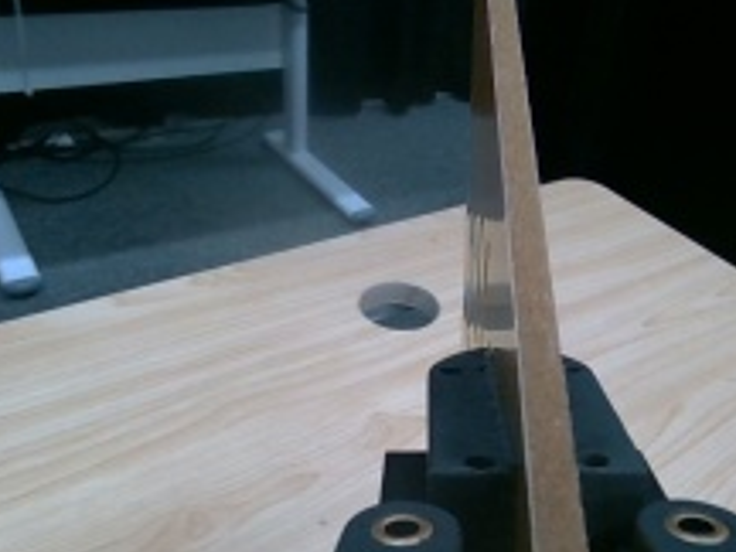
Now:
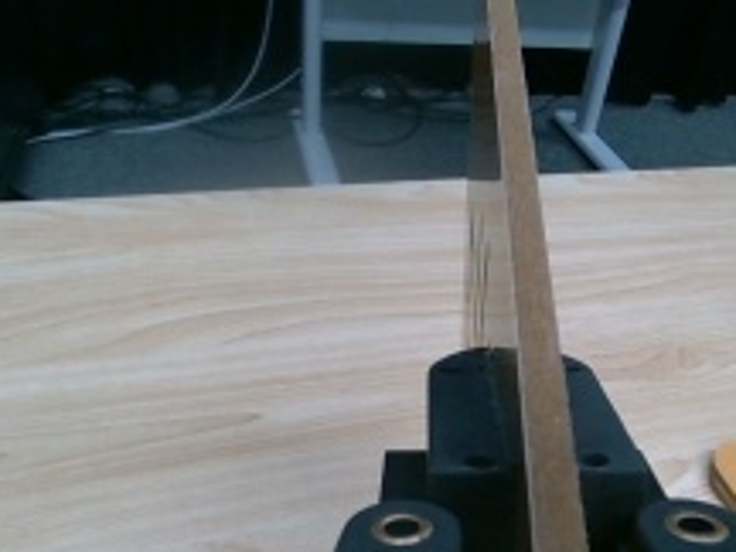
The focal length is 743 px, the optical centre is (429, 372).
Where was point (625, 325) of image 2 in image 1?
[125, 499]
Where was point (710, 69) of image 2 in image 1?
[411, 70]
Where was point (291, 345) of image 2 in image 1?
out of view
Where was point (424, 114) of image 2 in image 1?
[121, 156]
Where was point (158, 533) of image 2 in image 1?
out of view
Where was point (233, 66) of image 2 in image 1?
out of view
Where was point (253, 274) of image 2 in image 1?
out of view
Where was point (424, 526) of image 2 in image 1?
on the gripper
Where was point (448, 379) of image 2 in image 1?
on the gripper
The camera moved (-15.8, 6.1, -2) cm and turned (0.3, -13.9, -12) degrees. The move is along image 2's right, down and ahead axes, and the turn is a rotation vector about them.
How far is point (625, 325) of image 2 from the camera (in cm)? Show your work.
Match in image 1: (125, 499)
Lens distortion: small
With the camera's turn undone = (125, 499) rotated by (-0.3, 13.9, 12) degrees = (300, 451)
Parallax in x = 300 - 625 = -325 px
Pixels from centre = 300 - 429 = -129 px
Depth = (focal length × move right - pixels from centre × move ahead) / parallax = (743 × (-15.8) - (-129) × (-2)) / (-325) = (-11739.4 - 258) / (-325) = -11997.4 / (-325) = 36.9 cm
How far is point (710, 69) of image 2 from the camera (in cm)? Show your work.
Match in image 1: (411, 70)
Lens distortion: small
With the camera's turn undone = (411, 70) rotated by (-0.3, 13.9, 12) degrees = (658, 86)
Parallax in x = 658 - 710 = -52 px
Pixels from centre = 658 - 429 = 229 px
Depth = (focal length × move right - pixels from centre × move ahead) / parallax = (743 × (-15.8) - 229 × (-2)) / (-52) = (-11739.4 - (-458)) / (-52) = -11281.4 / (-52) = 216.9 cm
